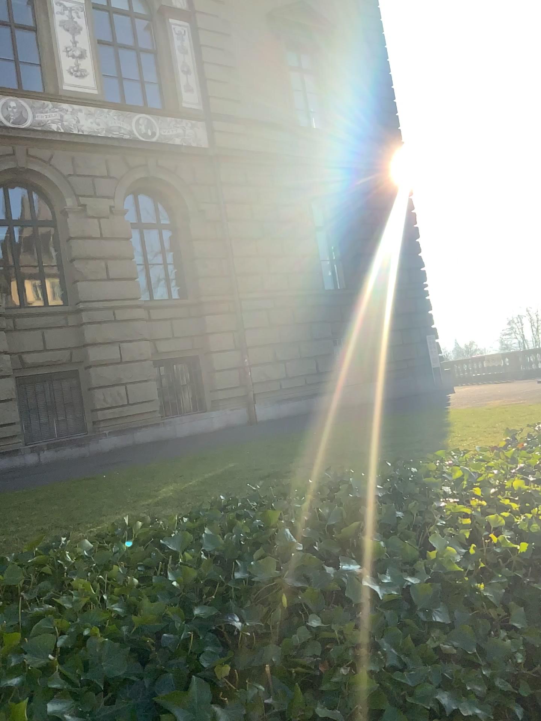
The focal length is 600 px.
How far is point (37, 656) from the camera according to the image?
0.88 meters

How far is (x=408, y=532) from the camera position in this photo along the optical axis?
1.27 metres

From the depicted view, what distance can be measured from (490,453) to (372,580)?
0.91 m

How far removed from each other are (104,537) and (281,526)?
0.44 metres

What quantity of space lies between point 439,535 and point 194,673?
2.01ft

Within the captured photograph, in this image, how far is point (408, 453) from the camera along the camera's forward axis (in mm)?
1887

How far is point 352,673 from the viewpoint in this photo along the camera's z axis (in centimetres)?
89

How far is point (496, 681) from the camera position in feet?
3.15

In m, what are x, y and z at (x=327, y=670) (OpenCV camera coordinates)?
(0.09, 0.47, 0.89)

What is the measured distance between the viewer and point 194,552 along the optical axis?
3.88ft

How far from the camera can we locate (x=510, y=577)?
3.80 ft

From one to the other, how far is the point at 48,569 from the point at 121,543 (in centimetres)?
16

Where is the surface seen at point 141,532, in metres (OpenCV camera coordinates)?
(-0.31, 0.44, 1.47)

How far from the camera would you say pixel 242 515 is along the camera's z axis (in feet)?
4.68

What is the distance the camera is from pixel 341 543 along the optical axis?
4.09 ft

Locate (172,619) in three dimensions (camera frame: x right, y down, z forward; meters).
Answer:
(-0.16, 0.44, 0.98)
